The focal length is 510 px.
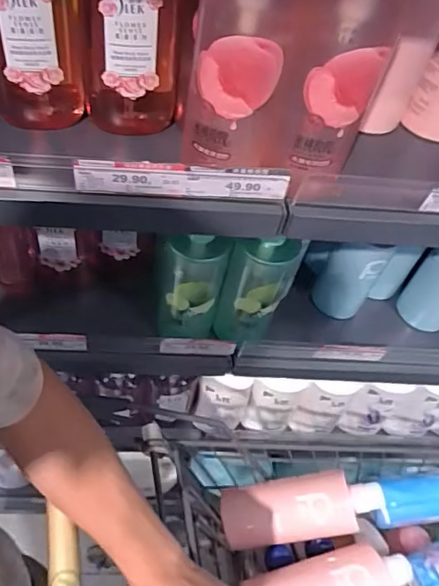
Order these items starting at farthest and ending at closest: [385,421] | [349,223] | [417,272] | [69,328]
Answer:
1. [385,421]
2. [417,272]
3. [69,328]
4. [349,223]

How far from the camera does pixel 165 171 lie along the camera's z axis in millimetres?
462

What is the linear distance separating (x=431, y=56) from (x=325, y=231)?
0.223 meters

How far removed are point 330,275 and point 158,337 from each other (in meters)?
0.269

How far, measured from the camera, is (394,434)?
3.552 feet

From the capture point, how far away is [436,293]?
810mm

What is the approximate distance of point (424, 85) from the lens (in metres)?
0.567

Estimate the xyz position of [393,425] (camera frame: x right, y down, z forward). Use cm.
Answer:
(33.6, 25.2, 106.4)

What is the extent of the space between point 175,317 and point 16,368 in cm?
32.2

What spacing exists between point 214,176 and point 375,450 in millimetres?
851

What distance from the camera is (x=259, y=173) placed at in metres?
0.473

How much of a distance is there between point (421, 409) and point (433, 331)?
21.8 centimetres

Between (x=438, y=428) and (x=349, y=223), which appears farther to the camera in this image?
(x=438, y=428)

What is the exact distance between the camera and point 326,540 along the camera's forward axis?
74.9 centimetres

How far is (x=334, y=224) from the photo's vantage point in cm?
52.4

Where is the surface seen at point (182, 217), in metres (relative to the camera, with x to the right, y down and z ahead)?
(-0.037, -0.075, 0.489)

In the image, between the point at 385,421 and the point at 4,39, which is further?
the point at 385,421

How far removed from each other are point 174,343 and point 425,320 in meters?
0.405

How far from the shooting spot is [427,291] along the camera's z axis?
0.818 m

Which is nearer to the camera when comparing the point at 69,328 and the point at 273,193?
the point at 273,193

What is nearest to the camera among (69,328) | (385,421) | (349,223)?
(349,223)

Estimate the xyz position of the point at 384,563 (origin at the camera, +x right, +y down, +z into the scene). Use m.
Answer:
(0.207, 0.340, 0.714)

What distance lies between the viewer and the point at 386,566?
720 millimetres
